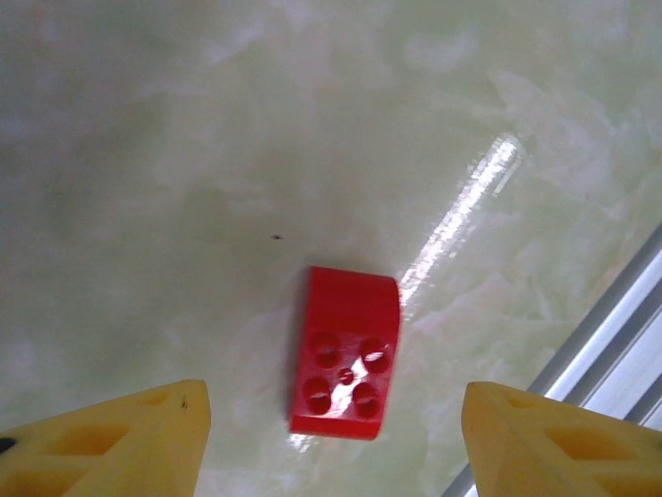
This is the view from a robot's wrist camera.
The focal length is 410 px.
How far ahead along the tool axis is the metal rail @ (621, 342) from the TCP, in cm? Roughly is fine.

About 6 cm, forward only.

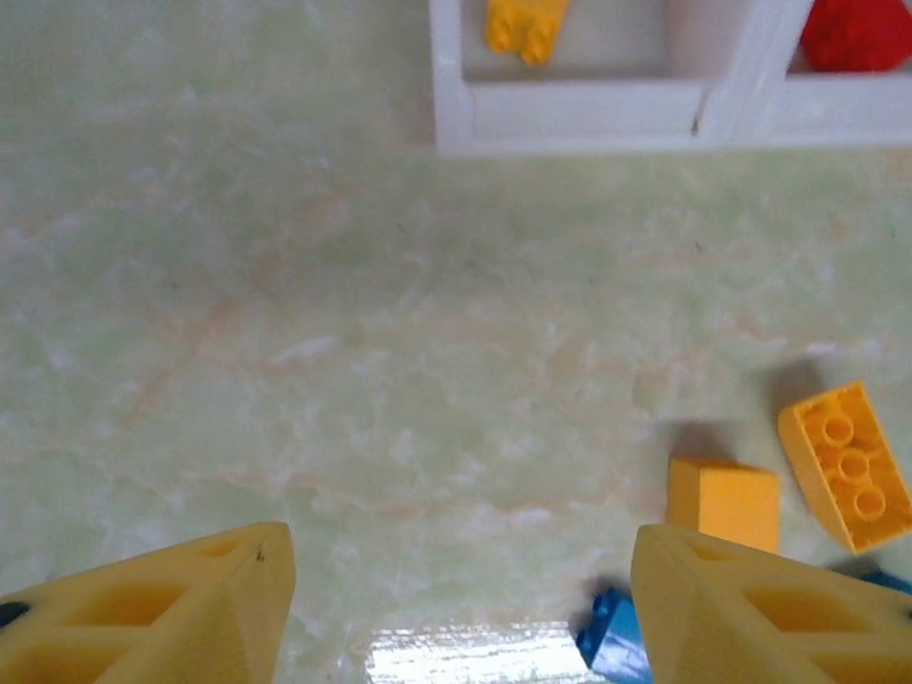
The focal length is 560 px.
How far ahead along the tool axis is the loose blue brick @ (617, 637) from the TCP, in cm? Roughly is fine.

About 7 cm, forward only.

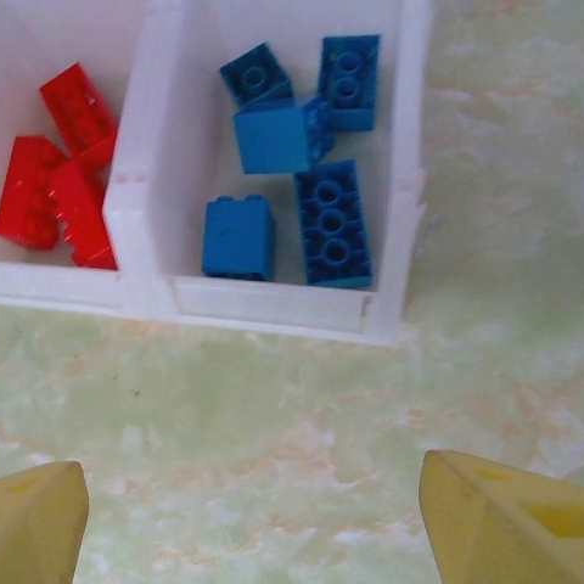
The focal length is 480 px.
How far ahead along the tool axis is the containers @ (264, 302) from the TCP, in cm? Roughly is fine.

About 13 cm, forward only.

